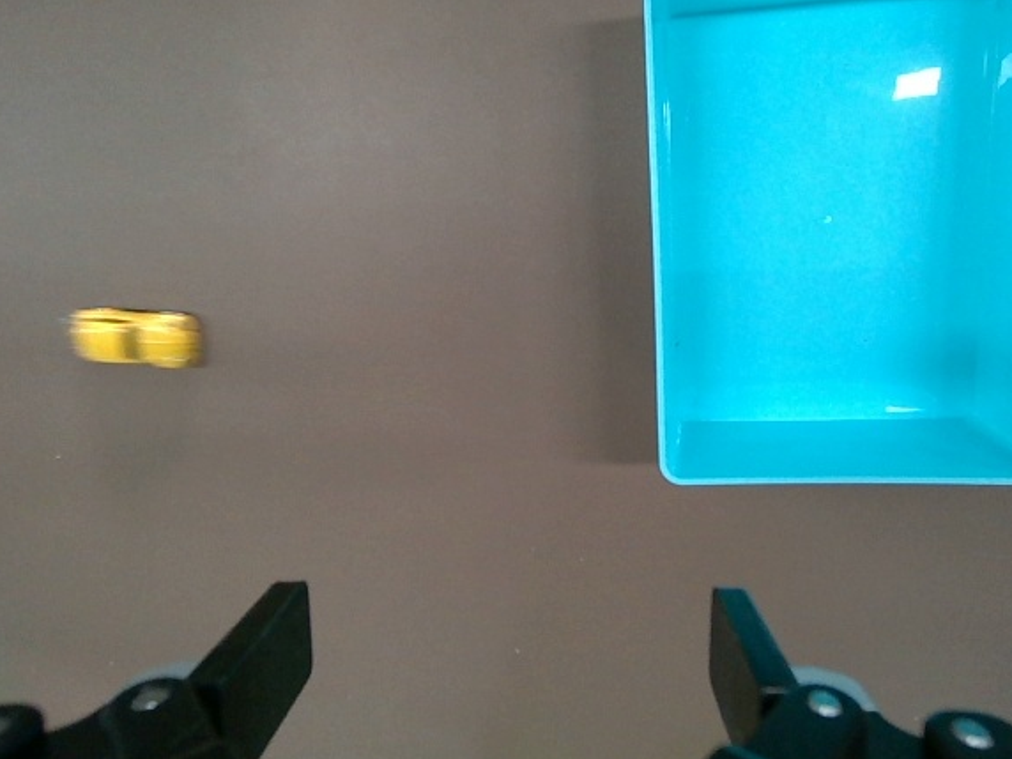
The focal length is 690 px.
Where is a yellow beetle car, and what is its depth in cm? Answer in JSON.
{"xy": [130, 337], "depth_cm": 57.2}
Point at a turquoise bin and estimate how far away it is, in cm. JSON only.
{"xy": [873, 98], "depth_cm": 46.9}
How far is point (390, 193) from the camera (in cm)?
53.5
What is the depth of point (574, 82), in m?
0.497
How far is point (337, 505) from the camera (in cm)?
60.2
